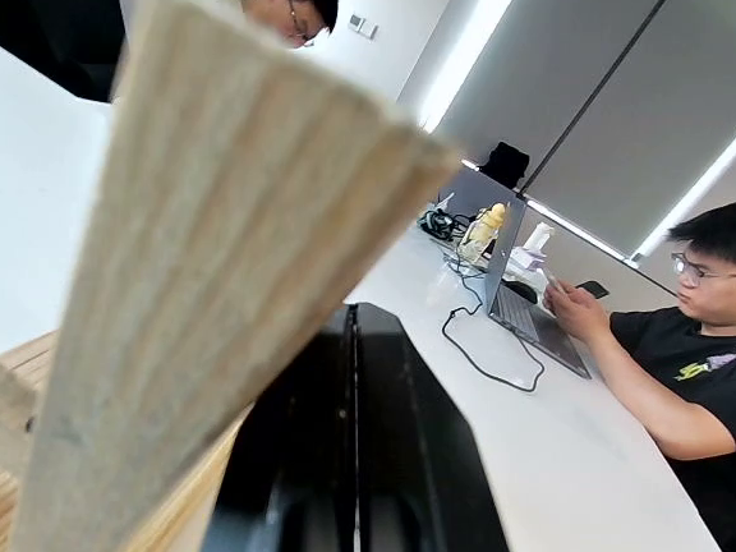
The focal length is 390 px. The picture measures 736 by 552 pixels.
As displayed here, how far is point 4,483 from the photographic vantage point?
151mm

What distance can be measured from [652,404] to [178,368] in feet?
2.65

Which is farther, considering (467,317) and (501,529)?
(467,317)

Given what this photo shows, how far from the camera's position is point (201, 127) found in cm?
5.1

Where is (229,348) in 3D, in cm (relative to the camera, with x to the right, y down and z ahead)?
(-2.2, 1.1, 6.1)

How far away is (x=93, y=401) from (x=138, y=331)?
0.066 ft

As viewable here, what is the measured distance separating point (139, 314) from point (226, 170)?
29 millimetres

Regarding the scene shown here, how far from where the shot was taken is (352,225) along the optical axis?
5.2cm

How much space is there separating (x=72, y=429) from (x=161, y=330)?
0.113 ft

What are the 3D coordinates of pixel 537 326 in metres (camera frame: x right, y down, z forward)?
(0.334, 0.100, 0.763)

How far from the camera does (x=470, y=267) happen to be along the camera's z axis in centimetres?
89.6

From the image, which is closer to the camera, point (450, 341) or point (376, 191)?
point (376, 191)

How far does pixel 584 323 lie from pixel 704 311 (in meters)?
0.21

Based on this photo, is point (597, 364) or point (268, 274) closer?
point (268, 274)

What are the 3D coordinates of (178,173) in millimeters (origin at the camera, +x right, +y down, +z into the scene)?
(-26, -14, 53)

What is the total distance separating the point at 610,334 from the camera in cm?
76.4

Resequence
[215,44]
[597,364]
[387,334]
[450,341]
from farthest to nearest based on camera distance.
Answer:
[597,364] > [450,341] > [387,334] > [215,44]

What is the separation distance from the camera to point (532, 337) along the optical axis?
69.4cm

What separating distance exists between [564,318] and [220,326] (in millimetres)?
876

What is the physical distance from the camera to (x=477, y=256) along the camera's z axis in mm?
944

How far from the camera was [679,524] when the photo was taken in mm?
431

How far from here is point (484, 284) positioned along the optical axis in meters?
0.84

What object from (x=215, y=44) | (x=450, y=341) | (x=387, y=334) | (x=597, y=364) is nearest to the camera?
(x=215, y=44)
